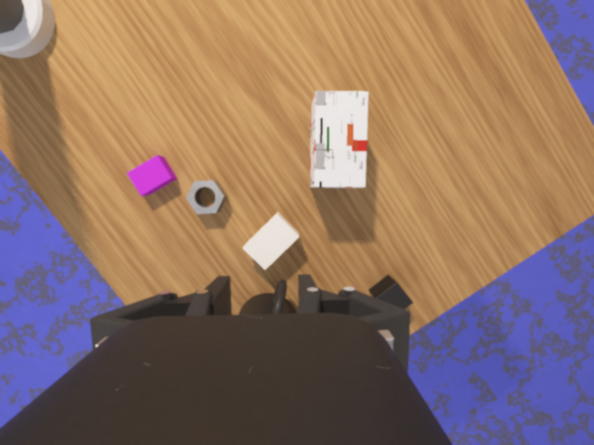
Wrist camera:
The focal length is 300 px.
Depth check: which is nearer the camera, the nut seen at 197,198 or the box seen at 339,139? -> It looks like the box is nearer.
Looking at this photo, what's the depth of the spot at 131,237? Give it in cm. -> It's roughly 37.1cm from the lens.
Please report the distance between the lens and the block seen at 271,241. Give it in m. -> Somewhere near 0.341m.
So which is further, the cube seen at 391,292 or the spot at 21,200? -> The more distant is the spot at 21,200.
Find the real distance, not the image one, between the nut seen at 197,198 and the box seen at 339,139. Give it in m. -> I'd say 0.181m.
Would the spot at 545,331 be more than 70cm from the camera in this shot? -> yes
